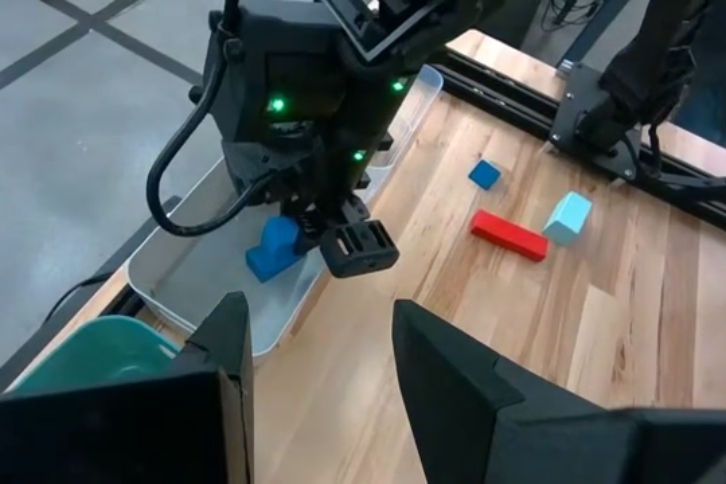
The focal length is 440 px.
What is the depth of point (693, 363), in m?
0.481
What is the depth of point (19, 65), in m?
1.629
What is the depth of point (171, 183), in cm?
147.0
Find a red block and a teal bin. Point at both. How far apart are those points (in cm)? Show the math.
Red block: pixel (495, 229), depth ≈ 51.2 cm
Teal bin: pixel (116, 350), depth ≈ 36.5 cm
Gap in the image plane ≈ 39.4 cm
Depth gap = 51.2 − 36.5 = 14.7 cm
Straight-line distance = √(gap in the image plane² + depth gap²) = √(39.4² + 14.7²) = 42.1 cm
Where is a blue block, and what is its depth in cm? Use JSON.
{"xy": [563, 226], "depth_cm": 51.5}
